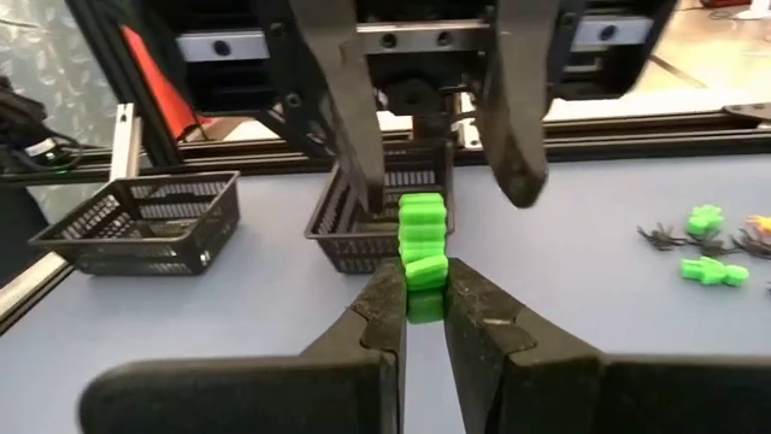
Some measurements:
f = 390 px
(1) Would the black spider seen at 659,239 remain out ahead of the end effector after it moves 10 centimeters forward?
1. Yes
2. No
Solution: 1
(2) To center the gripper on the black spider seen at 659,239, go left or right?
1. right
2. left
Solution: 1
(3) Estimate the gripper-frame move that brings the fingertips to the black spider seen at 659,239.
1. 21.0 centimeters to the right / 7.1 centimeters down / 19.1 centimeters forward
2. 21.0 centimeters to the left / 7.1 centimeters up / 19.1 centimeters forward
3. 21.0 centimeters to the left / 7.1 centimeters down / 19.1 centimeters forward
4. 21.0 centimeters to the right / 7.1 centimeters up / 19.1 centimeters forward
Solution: 1
